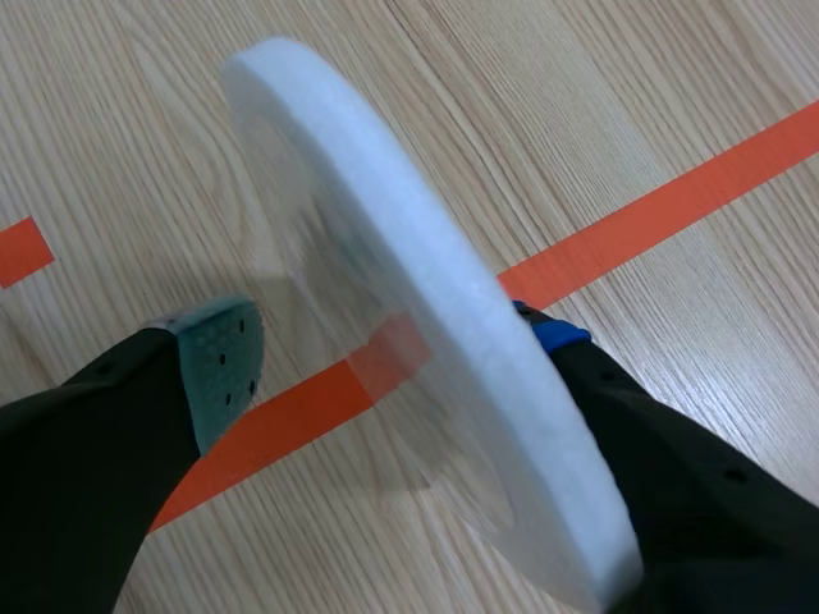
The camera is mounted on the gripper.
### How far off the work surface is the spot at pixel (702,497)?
126 mm

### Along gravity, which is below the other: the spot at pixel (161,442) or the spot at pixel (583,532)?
the spot at pixel (161,442)

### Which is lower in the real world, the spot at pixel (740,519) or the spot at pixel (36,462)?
the spot at pixel (36,462)

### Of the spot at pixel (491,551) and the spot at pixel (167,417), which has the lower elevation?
the spot at pixel (491,551)

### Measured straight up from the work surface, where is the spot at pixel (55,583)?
105 mm

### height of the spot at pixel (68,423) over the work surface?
106 mm

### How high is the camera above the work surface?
194 mm

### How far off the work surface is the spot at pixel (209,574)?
0 mm

